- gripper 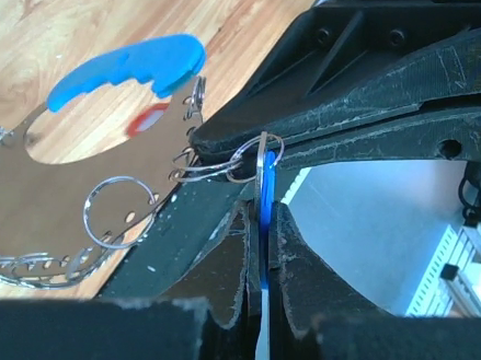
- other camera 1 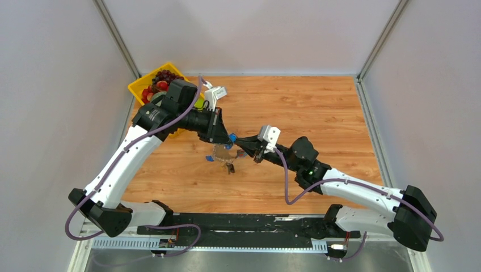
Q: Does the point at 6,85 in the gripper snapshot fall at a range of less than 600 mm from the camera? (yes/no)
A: Yes.
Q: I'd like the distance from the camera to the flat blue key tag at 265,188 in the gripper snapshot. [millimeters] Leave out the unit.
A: 129
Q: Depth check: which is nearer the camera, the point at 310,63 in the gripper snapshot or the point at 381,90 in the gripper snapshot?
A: point at 381,90 in the gripper snapshot
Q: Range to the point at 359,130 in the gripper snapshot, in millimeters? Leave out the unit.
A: 146
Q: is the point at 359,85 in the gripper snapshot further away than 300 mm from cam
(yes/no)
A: No.
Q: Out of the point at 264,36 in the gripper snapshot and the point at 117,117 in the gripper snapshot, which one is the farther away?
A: point at 264,36 in the gripper snapshot
